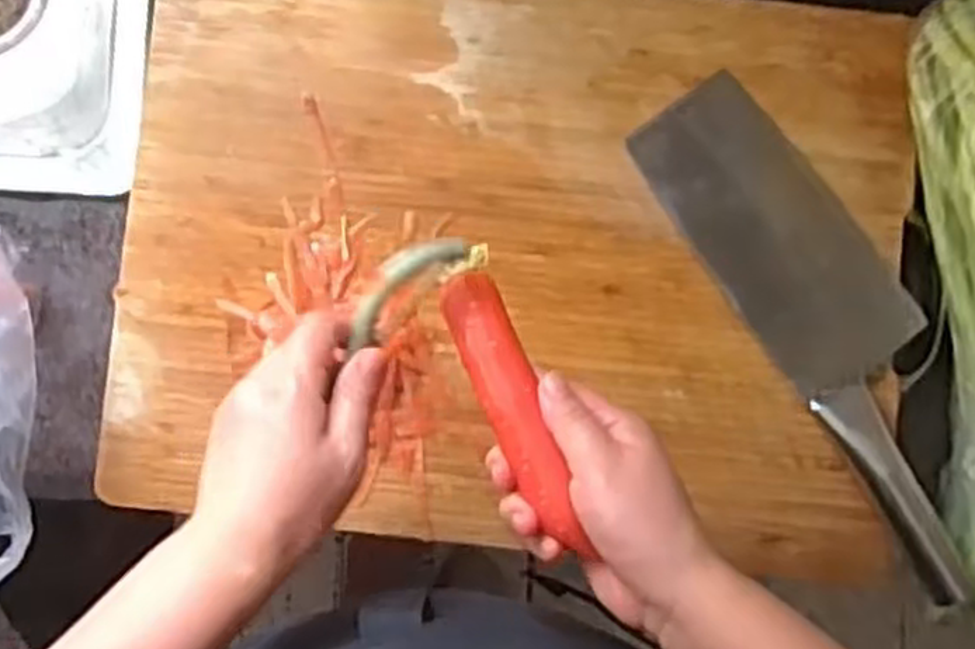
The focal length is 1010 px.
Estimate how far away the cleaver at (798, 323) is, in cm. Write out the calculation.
Edge pixels: (643, 123), (971, 596)
Real size ~ 32.0 cm
Size in the image = sqrt((971 - 643)**2 + (596 - 123)**2) = 576 px
Distance from the camera = focal length * real size / size in the image = 1010 * 32.0 / 576 = 56.1 cm
